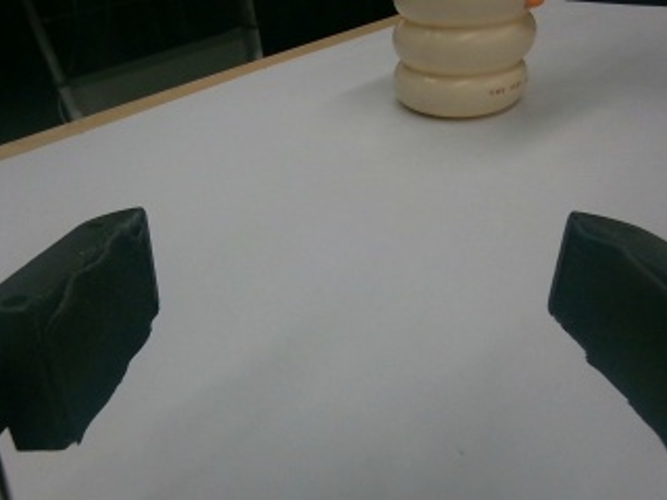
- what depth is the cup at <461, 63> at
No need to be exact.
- 32 cm.
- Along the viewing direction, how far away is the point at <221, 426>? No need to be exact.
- 17 cm.
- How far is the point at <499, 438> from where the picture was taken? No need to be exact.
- 15 cm.
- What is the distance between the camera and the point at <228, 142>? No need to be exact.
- 36 cm.
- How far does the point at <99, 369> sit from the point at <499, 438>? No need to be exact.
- 13 cm.
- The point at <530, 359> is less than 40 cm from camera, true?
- Yep.
